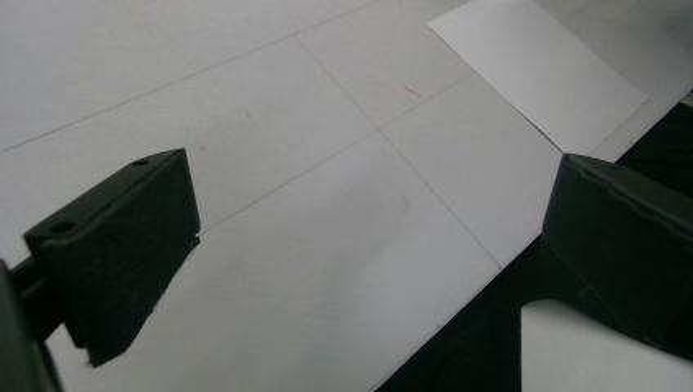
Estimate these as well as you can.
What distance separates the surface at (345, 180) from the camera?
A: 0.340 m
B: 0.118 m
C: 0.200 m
C
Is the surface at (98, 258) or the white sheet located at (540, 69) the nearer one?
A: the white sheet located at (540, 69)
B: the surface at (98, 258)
B
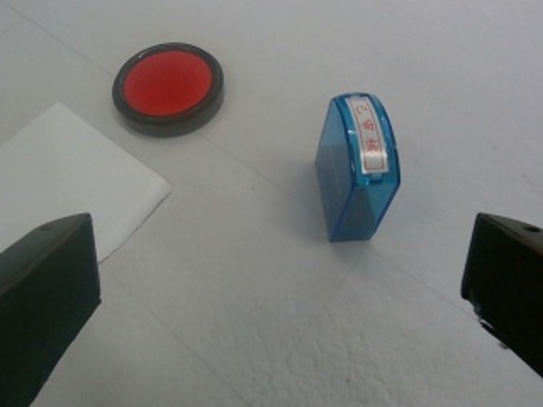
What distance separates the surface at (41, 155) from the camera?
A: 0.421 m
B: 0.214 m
B
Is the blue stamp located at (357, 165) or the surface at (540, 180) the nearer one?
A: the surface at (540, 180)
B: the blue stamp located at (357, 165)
B
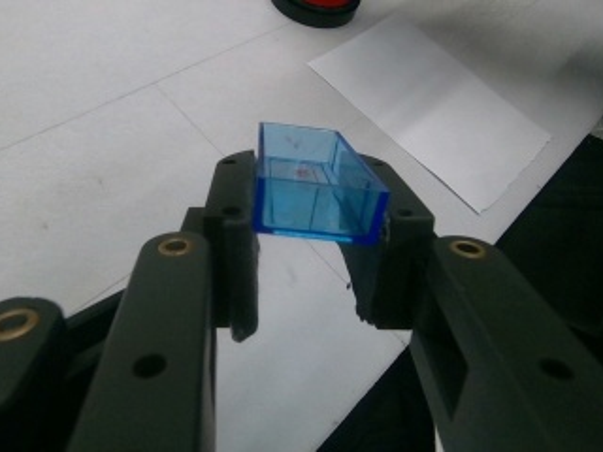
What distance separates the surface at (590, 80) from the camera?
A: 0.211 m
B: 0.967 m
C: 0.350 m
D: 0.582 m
C
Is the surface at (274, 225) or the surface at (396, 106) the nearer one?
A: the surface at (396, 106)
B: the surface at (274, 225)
B
